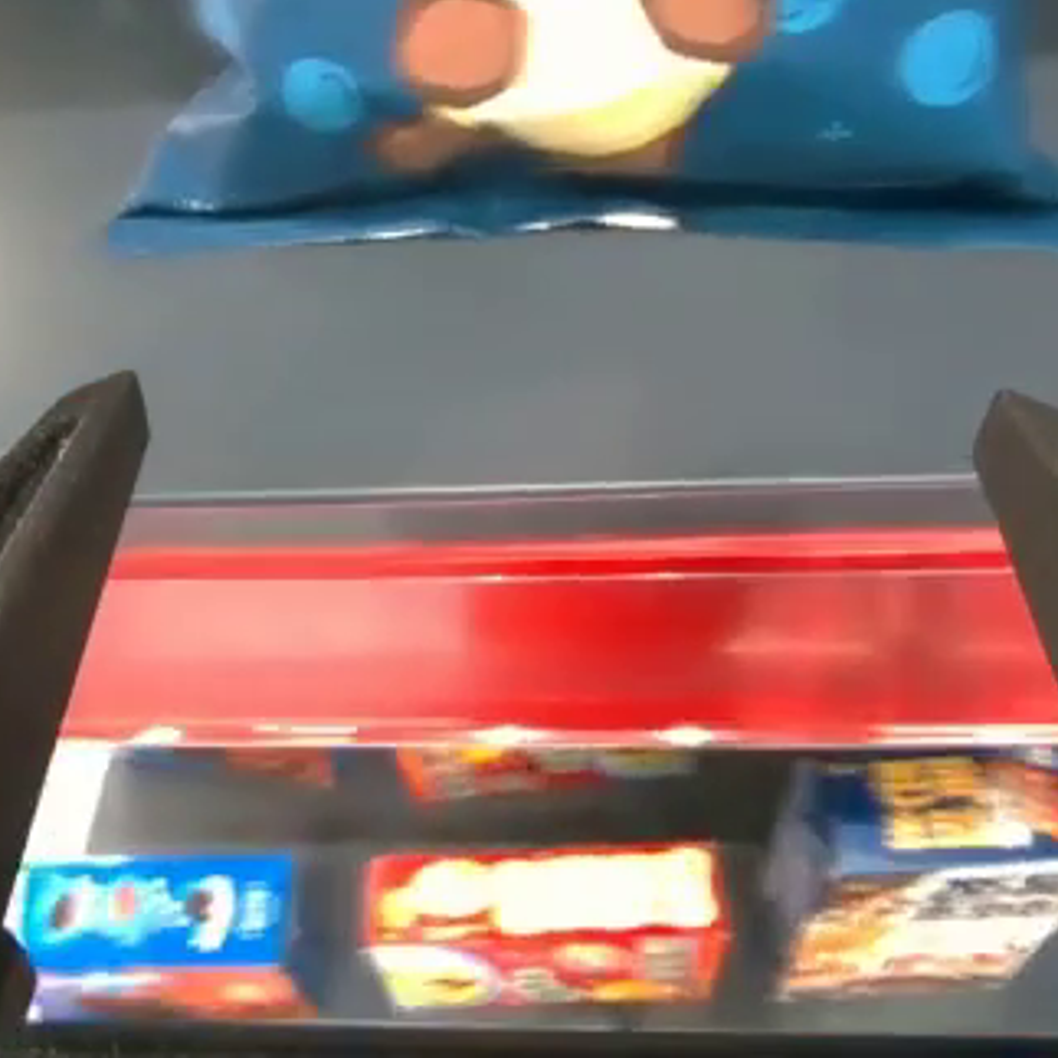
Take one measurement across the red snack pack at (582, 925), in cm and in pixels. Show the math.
Real span ≈ 15.8 cm
Endpoints: (364, 932), (725, 921)
Span in pixels = √((725 − 364)² + (932 − 921)²) = 361 px
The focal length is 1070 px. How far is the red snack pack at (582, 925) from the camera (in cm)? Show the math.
Distance from the camera = focal length × real span ÷ span in pixels = 1070 × 15.8 ÷ 361 = 46.8 cm
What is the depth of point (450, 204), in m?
0.228
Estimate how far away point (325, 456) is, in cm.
19.7
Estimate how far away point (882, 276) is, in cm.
21.6
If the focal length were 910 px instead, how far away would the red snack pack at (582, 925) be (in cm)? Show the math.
Distance from the camera = focal length × real span ÷ span in pixels = 910 × 15.8 ÷ 361 = 39.8 cm
